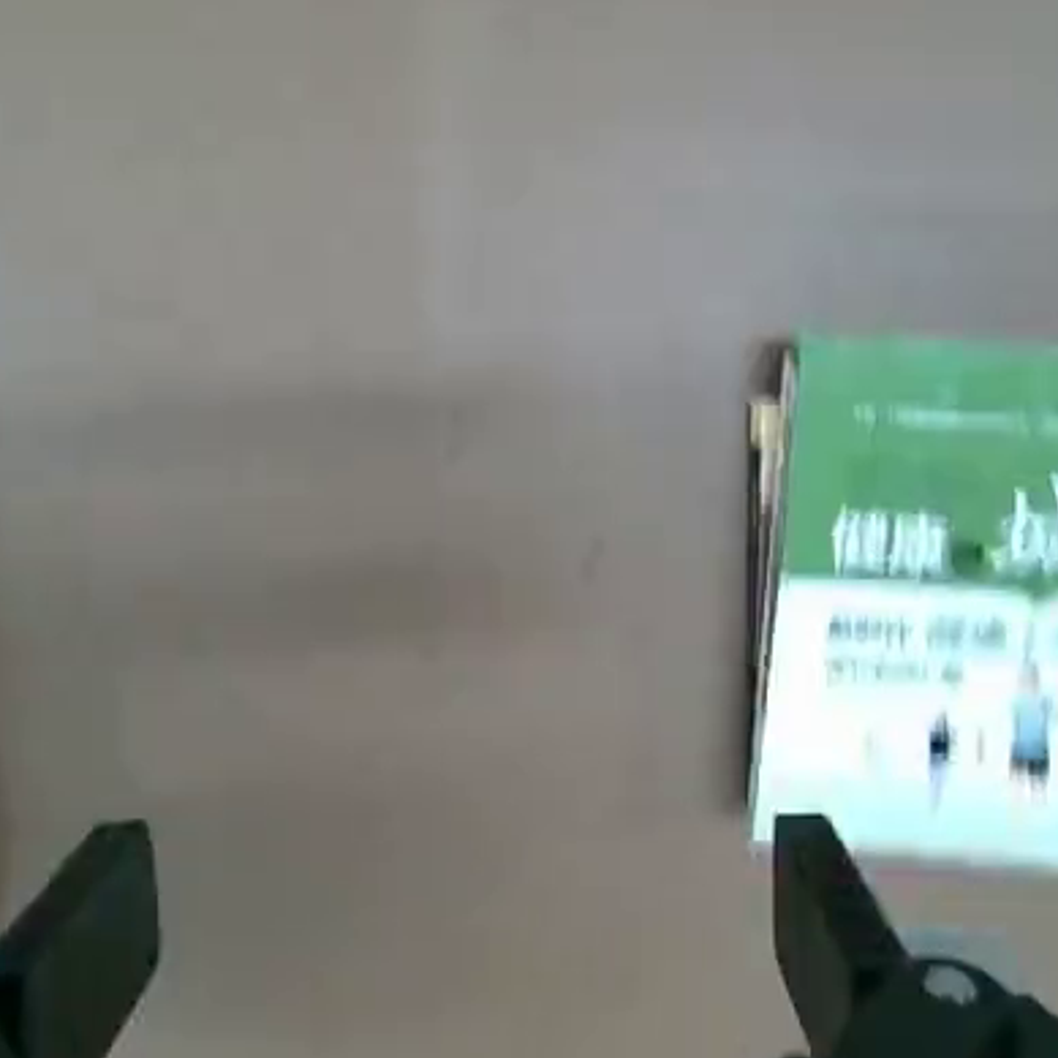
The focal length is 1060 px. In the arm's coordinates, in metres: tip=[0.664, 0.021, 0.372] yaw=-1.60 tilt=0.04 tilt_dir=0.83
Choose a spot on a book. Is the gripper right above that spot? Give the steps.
Book: at (958, 496)
Spot straight below the gripper: (540, 498)
Gap right in the picture ≈ 0.189 m
Gap up in the picture ≈ 0.006 m
Picture right, in the arm's axes = (cos(yaw), sin(yaw)) = (cos(-1.60), sin(-1.60)) = (-0.029, -1.000)
Picture up, in the arm's axes = (-sin(yaw), cos(yaw)) = (1.000, -0.029)
Move = gap right × picture right + gap up × picture up = 0.189 × (-0.029, -1.000) + 0.006 × (1.000, -0.029) = (0.001, -0.189) m
Goal = tip + move = (0.664, 0.021) + (0.001, -0.189) = (0.665, -0.168) m
Distance to move = √(0.001² + (-0.189)²) = 0.189 m
Lined up (within 0.02 m)? 0.189 ≥ 0.02, so no
